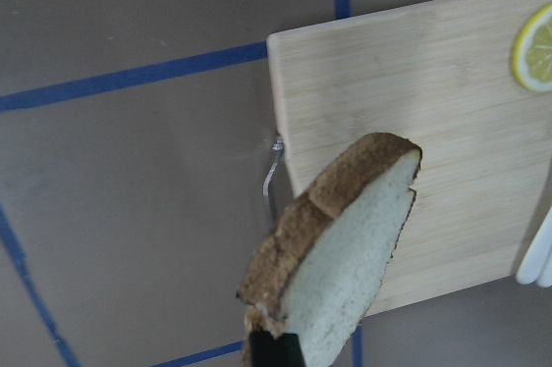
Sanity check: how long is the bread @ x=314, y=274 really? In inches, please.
In real life, the bread @ x=314, y=274 is about 4 in long.
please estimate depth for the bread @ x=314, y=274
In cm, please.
Seen from the camera, the bread @ x=314, y=274 lies at a depth of 16 cm.
